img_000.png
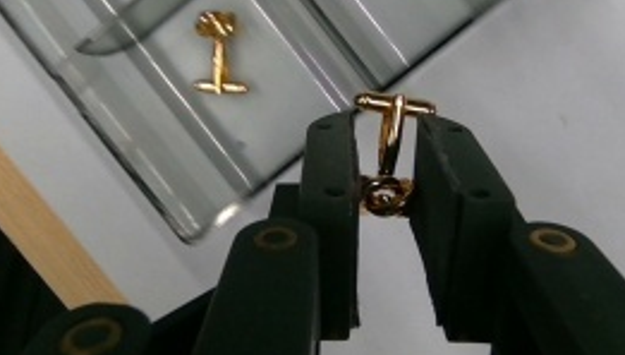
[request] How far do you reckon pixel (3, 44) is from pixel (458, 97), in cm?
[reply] roughly 14.8 cm
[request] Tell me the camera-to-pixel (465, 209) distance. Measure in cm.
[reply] It's about 7.4 cm away.
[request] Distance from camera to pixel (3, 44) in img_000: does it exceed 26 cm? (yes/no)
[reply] No
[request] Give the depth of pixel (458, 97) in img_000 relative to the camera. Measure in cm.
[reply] Looks like 16.4 cm.
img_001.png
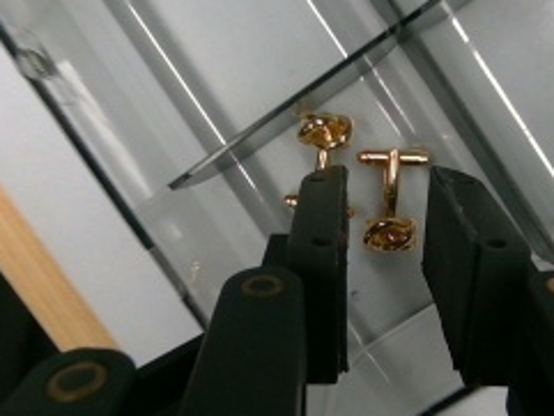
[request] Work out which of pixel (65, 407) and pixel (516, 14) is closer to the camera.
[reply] Should be pixel (65, 407).
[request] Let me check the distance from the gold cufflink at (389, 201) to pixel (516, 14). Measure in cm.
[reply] approx 5.5 cm
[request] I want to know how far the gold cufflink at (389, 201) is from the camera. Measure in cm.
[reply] It's roughly 12.5 cm from the lens.
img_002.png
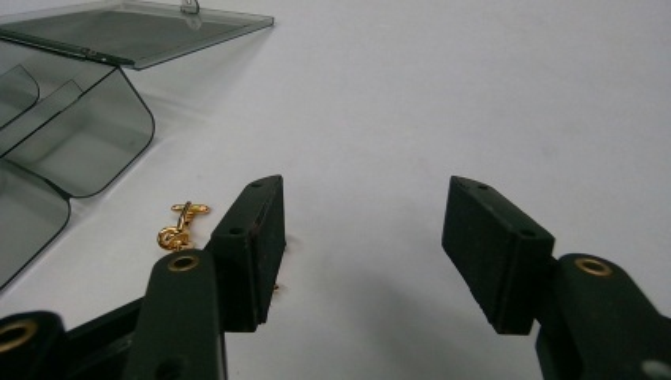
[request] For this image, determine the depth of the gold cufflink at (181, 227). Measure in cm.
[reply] 15.2 cm from the camera.
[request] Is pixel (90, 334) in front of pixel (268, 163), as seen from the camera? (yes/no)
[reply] Yes
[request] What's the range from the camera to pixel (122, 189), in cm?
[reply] Estimated at 18.0 cm.
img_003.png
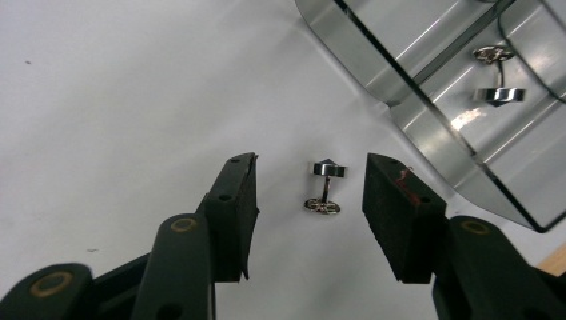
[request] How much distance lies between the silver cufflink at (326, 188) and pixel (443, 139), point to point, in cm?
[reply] Estimated: 5.2 cm.
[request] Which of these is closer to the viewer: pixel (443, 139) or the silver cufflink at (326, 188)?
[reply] That's pixel (443, 139).
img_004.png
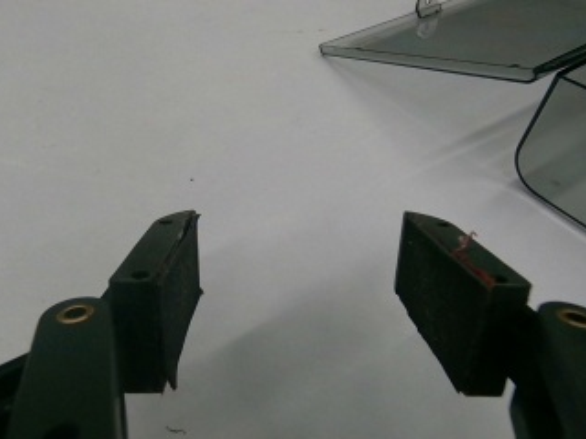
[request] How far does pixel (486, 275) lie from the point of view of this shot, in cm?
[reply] Around 7.3 cm.
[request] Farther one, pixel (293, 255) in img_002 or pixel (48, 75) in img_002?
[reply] Looks like pixel (48, 75) in img_002.
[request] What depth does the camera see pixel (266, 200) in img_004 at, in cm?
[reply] 15.7 cm from the camera.
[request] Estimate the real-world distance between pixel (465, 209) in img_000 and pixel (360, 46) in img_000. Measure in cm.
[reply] That's roughly 10.0 cm.
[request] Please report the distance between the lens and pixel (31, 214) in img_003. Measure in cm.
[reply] Depth: 14.4 cm.
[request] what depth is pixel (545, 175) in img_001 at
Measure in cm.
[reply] I'd estimate 11.7 cm.
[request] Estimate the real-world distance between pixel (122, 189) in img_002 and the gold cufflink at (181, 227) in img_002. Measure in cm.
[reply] I get 5.4 cm.
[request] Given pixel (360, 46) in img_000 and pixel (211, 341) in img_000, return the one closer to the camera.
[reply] It's pixel (211, 341) in img_000.
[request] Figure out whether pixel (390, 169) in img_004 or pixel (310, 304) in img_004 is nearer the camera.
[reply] The closer one is pixel (310, 304) in img_004.
